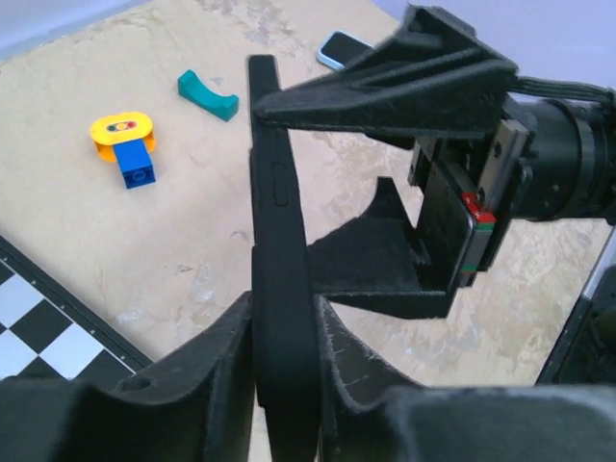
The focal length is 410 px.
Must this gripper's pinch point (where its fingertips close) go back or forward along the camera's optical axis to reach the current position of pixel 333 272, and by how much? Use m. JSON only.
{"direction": "forward", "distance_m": 0.037}

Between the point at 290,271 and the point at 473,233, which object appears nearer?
the point at 290,271

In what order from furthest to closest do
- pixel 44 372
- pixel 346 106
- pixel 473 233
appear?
pixel 44 372 → pixel 473 233 → pixel 346 106

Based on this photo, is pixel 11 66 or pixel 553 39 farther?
pixel 553 39

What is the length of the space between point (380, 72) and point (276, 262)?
0.297 feet

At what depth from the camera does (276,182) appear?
0.406ft

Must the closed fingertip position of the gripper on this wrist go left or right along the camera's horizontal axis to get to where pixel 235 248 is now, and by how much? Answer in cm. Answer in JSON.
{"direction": "left", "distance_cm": 6.8}

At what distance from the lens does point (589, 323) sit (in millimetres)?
467

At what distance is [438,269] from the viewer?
19.0cm

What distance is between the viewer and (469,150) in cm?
18.3

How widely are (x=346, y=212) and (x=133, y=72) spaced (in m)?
0.325

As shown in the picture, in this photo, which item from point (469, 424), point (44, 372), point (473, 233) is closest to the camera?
point (469, 424)

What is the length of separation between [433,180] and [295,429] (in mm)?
136

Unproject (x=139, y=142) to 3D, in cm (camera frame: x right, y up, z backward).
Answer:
(-17.9, 9.3, -43.7)

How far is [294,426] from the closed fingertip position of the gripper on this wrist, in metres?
0.052

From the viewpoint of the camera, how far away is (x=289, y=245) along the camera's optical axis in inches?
4.46

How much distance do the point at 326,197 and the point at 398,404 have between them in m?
0.460

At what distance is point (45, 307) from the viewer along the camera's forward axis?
1.152 ft

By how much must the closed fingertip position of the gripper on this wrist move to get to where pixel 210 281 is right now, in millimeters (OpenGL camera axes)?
(-89, -25, -266)

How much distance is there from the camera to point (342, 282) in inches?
7.14

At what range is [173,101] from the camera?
515 millimetres

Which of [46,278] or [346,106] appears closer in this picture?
[346,106]

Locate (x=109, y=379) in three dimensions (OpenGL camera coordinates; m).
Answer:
(-0.163, -0.122, -0.335)

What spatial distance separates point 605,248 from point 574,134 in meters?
0.465

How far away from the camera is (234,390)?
0.096 metres

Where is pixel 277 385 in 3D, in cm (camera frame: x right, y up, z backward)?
(-0.7, -3.6, -9.5)

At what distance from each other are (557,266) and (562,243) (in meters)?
0.039
